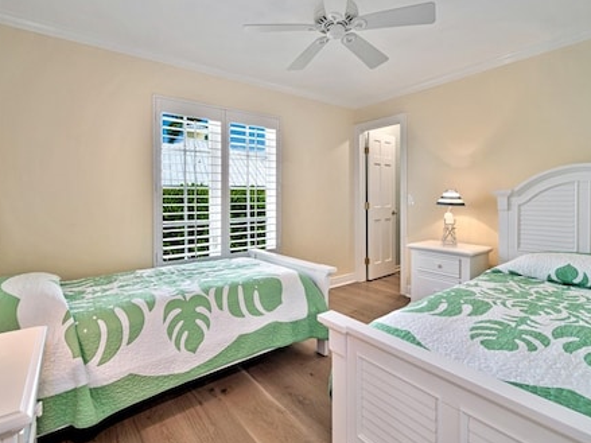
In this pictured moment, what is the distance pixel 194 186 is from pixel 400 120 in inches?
100

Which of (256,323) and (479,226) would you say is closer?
(256,323)

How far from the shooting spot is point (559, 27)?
2.35 meters

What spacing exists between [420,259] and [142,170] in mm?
2765

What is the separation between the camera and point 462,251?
9.40 ft

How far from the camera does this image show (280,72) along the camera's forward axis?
10.4 feet

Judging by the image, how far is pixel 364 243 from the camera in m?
4.48

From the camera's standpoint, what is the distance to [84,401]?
159cm

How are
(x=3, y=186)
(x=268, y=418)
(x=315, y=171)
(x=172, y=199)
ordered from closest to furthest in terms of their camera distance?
(x=268, y=418) < (x=3, y=186) < (x=172, y=199) < (x=315, y=171)

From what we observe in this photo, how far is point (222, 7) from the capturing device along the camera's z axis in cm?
205

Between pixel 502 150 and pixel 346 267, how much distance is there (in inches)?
91.7

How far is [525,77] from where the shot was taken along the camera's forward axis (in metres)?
2.77

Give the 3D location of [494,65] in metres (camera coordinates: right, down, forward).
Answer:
(1.91, -1.51, 2.93)

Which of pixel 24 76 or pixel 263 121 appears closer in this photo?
pixel 24 76

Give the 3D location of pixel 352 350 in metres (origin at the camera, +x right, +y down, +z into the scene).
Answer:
(0.26, 0.58, 1.48)

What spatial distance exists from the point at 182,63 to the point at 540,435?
3.37m

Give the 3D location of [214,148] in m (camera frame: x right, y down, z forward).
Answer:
(-0.82, -0.75, 3.14)

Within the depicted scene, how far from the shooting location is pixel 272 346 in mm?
2301

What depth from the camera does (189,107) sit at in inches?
117

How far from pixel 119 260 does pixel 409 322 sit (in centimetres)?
238

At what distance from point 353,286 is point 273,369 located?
7.12ft

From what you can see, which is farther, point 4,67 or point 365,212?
point 365,212

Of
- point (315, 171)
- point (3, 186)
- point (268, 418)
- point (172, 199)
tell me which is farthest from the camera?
point (315, 171)
